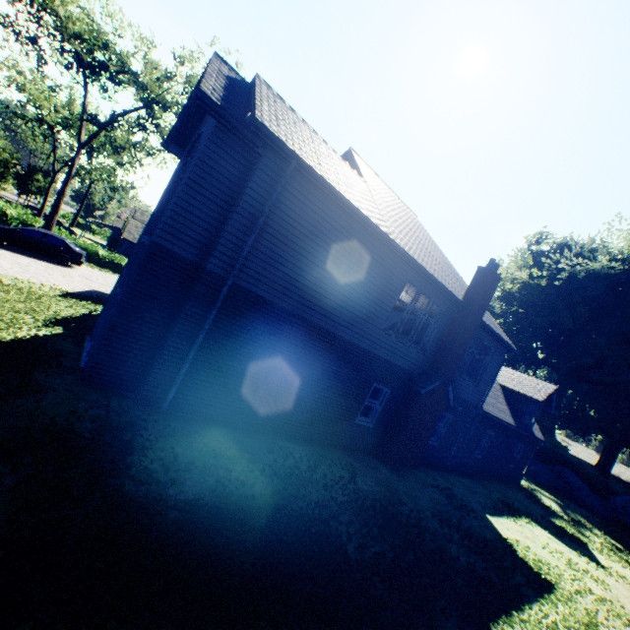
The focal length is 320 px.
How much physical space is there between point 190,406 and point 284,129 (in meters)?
7.46

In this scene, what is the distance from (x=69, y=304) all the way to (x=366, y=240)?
11992 millimetres

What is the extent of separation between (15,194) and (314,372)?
3546 inches

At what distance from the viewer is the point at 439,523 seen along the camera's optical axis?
935cm

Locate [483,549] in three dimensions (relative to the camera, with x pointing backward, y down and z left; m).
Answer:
(-8.97, 6.68, -4.81)

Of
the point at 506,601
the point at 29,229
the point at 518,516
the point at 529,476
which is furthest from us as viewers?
the point at 529,476

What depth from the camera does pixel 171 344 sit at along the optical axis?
24.2 feet

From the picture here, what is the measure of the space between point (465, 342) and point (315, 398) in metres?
6.86

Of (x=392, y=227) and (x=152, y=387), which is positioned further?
(x=392, y=227)

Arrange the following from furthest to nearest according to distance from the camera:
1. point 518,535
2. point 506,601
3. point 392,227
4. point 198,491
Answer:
1. point 518,535
2. point 392,227
3. point 506,601
4. point 198,491

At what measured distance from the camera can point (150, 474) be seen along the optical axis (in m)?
5.45

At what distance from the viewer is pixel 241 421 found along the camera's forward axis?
351 inches

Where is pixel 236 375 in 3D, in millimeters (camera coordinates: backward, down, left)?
(-8477, 1629, 2106)

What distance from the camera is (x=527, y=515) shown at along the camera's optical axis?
1524 cm

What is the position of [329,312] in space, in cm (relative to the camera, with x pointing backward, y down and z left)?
(-959, -7, -43)

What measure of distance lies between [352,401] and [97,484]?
25.7ft

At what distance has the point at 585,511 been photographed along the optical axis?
82.1 feet

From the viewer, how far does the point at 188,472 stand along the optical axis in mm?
5973

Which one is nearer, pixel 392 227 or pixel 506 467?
pixel 392 227

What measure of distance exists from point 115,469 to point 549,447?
4204 cm

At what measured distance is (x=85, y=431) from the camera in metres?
5.54

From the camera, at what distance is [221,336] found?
799 centimetres

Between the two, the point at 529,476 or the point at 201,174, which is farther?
the point at 529,476
